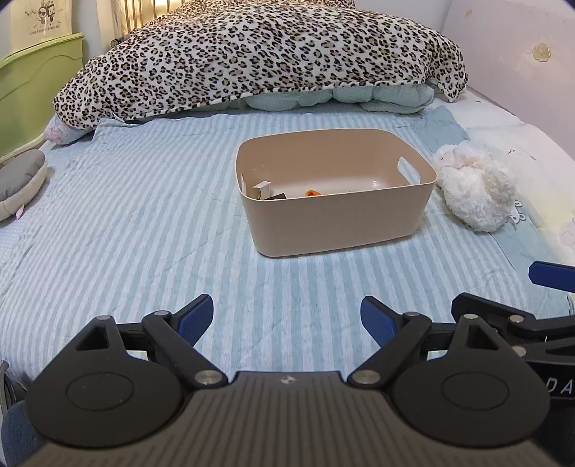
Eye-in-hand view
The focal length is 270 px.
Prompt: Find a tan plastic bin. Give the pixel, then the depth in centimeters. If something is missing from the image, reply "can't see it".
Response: (337,222), 36.3cm

